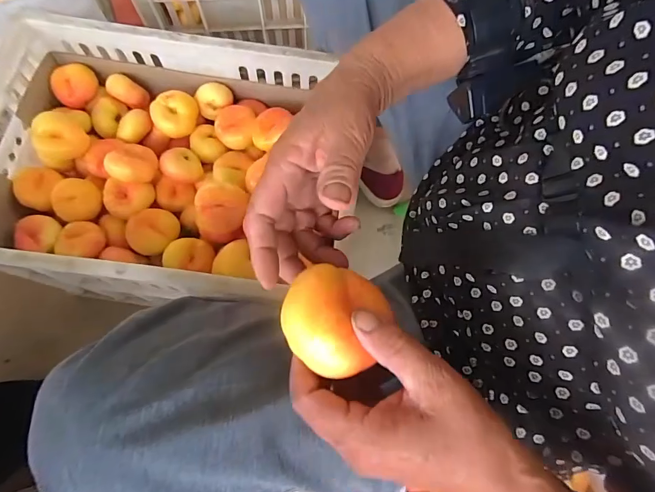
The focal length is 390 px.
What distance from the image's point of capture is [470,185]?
1.039 feet

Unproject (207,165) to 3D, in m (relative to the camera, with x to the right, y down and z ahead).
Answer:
(-0.183, -0.122, 0.599)

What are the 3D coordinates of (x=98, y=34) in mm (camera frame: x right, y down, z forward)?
(-317, -293, 541)

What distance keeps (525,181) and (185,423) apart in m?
0.270

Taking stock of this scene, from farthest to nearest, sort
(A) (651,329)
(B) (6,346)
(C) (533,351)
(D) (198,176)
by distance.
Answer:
(B) (6,346) → (D) (198,176) → (C) (533,351) → (A) (651,329)

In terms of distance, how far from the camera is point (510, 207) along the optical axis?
27.0 cm

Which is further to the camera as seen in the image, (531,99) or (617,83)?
(531,99)

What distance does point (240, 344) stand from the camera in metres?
0.291

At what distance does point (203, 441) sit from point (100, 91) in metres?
0.595

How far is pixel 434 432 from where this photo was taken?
201 millimetres

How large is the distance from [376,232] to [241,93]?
0.362 m

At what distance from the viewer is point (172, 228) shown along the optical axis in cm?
55.3

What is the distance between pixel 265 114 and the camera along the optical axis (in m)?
0.564

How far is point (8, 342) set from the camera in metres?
0.696

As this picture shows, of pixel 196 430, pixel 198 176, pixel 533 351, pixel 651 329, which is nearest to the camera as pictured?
pixel 651 329

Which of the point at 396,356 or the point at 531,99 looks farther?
the point at 531,99

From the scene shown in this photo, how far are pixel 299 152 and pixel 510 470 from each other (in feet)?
0.701

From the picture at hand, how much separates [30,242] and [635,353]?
64.1cm

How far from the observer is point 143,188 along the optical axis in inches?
22.13

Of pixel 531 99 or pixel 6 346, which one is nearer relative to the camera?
pixel 531 99

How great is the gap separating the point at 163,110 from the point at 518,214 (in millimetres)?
506

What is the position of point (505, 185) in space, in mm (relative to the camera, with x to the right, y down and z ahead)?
(127, -43, 281)

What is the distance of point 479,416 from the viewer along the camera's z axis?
0.676 ft
